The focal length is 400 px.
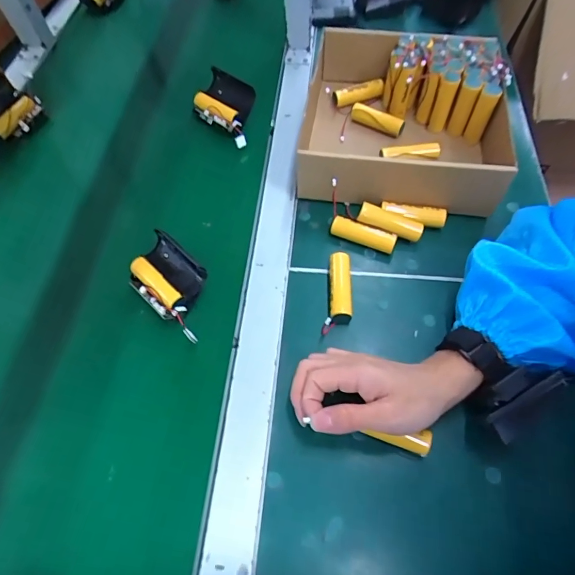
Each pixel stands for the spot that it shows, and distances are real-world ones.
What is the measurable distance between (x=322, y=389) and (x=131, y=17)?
98.5 centimetres

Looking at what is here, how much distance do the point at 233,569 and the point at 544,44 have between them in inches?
27.56

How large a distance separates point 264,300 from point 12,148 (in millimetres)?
450

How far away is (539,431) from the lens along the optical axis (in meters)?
0.33

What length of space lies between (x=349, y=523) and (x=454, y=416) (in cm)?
12.9

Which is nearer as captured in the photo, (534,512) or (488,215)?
(534,512)

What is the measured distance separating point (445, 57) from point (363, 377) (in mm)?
420

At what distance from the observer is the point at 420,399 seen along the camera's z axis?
306mm

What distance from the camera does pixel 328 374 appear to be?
1.059ft

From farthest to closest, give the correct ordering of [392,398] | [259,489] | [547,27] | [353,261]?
1. [547,27]
2. [353,261]
3. [259,489]
4. [392,398]

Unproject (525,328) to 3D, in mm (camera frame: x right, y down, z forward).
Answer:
(195, 33, 327)

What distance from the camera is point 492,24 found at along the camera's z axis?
2.242 ft

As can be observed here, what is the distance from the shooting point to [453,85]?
1.552ft

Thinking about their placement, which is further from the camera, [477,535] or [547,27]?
[547,27]

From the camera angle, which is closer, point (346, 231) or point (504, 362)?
point (504, 362)

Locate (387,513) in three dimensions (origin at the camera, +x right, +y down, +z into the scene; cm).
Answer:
(8.3, 18.8, 33.1)

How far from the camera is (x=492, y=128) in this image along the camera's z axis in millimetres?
493

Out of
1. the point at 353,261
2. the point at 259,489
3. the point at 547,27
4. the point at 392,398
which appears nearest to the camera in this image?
the point at 392,398

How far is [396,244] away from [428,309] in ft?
0.27

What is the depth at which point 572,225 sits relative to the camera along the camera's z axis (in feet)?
1.12

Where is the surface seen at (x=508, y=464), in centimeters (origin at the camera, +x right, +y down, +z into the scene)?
(18.5, 14.8, 33.3)

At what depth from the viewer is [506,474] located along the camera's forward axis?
33.0 centimetres

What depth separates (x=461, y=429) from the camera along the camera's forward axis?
1.145 feet
